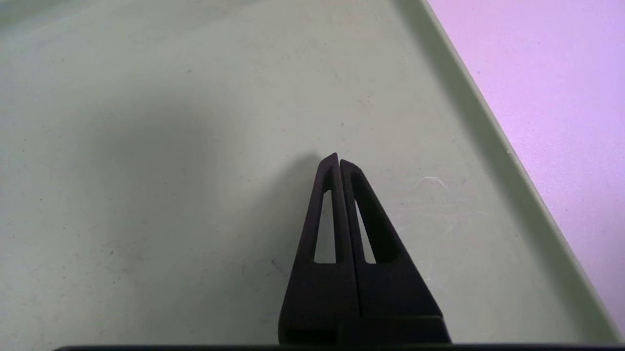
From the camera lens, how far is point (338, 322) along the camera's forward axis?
74 mm

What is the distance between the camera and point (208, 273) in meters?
0.131

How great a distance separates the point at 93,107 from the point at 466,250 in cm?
17.4

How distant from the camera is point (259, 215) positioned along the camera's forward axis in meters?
0.134

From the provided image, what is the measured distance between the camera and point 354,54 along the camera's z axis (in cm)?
14.2

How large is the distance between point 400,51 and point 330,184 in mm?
69

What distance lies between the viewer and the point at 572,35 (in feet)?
0.483

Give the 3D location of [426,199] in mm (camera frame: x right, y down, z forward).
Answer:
(49, 9, 136)

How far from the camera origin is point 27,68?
5.45 inches

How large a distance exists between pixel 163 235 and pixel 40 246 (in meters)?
0.052

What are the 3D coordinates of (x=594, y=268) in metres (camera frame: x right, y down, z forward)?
(0.123, 0.040, 0.136)

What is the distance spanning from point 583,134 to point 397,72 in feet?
0.295

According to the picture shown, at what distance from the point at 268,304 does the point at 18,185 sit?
0.388 feet

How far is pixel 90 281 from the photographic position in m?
0.130

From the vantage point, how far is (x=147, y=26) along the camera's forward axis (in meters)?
0.142

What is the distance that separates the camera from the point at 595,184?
14.0 cm

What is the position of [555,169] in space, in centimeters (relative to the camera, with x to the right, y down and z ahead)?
(11.0, -0.3, 14.0)

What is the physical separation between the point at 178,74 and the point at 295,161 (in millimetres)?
65
